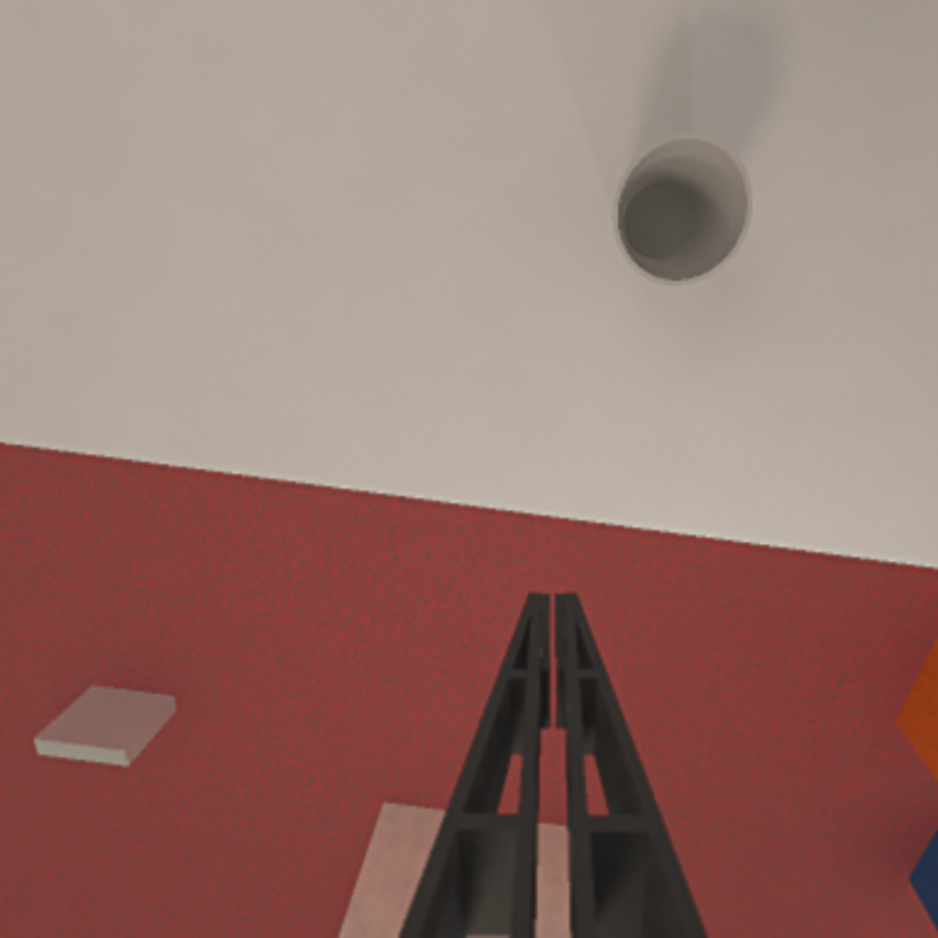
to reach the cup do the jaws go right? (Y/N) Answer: Y
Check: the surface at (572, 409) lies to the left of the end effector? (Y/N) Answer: N
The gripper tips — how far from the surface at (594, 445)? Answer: 13.6 inches
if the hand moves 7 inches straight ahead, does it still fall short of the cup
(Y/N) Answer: Y
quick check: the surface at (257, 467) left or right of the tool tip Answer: left
